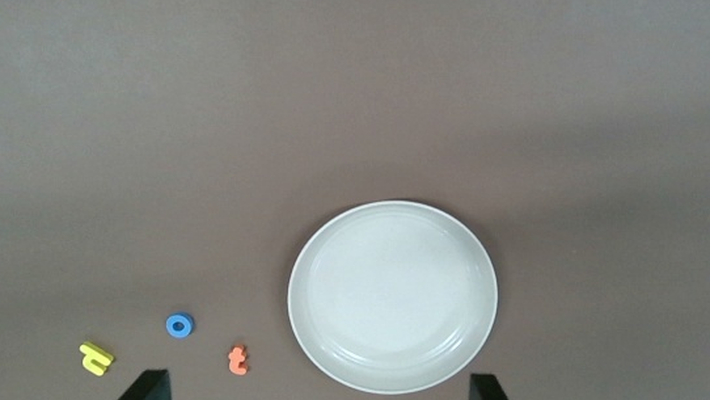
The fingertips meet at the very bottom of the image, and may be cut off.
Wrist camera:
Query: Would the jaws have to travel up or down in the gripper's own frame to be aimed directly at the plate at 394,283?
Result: Down
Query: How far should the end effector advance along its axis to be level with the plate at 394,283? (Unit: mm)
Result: 327 millimetres
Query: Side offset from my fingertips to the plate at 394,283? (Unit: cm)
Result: Right by 5.0 centimetres
